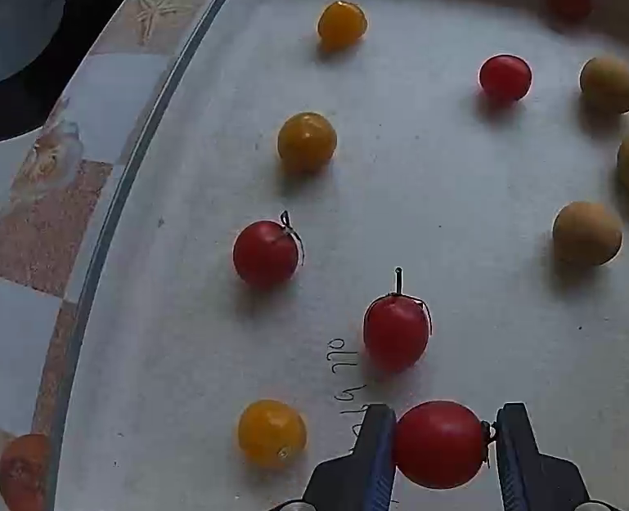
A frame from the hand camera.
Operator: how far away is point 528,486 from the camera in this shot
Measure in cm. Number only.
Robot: 7.7
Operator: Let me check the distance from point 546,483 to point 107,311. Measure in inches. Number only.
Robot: 5.9
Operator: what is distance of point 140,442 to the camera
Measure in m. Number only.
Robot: 0.169
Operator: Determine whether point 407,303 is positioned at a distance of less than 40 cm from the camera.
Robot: Yes.
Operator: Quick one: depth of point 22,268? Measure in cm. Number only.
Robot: 20.6
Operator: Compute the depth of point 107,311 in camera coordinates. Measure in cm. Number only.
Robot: 17.0
